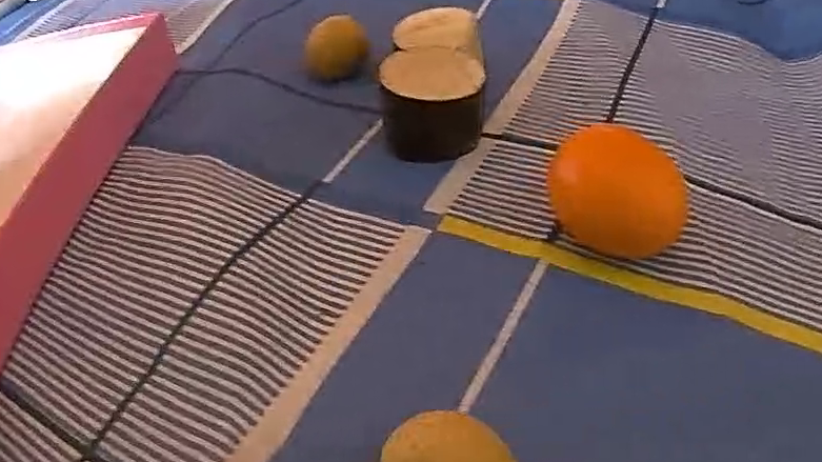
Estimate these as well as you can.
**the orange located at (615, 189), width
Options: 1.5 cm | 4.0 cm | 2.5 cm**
4.0 cm

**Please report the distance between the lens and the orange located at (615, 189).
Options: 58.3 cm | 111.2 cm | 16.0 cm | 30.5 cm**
16.0 cm

